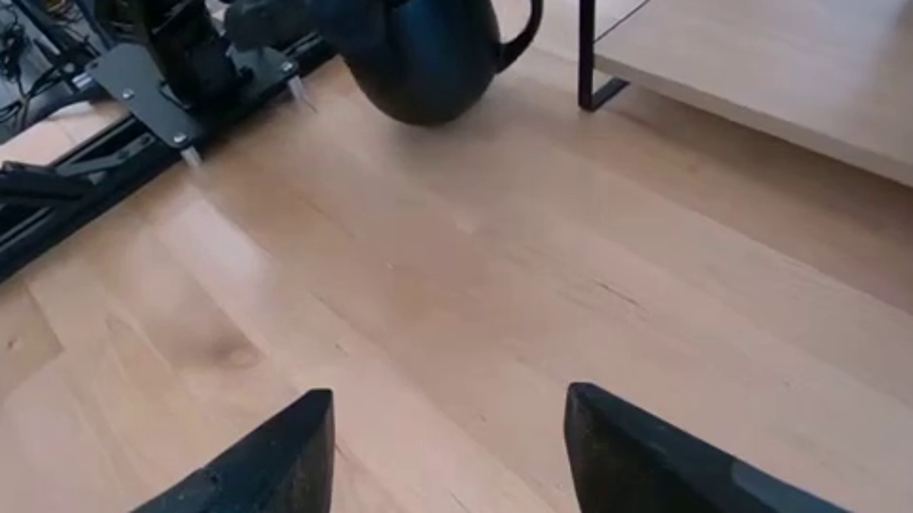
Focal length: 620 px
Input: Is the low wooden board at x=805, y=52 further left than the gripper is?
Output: No
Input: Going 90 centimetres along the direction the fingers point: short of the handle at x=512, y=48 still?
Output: No
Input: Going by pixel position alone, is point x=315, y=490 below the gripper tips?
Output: Yes.
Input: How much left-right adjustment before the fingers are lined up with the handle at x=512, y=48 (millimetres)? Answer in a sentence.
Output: The sideways correction needed to align the end effector with the handle at x=512, y=48 is 68 millimetres right.
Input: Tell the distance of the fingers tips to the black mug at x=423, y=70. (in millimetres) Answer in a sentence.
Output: The gap from the gripper tips to the black mug at x=423, y=70 is around 325 millimetres.
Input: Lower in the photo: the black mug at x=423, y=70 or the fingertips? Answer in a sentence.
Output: In the photo, the fingertips appear lower than the black mug at x=423, y=70.
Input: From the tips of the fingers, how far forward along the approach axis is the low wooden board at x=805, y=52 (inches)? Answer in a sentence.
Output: Along the gripper's pointing direction, the low wooden board at x=805, y=52 lies ahead of the fingertips by 11.2 inches.
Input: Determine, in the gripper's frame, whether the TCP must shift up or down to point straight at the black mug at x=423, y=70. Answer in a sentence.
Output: In gripper coordinates, pointing straight at the black mug at x=423, y=70 requires the gripper to move up.
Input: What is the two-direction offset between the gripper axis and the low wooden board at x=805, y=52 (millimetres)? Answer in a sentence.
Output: To center the low wooden board at x=805, y=52 on the tool axis, the gripper moves 222 millimetres right and 73 millimetres up.
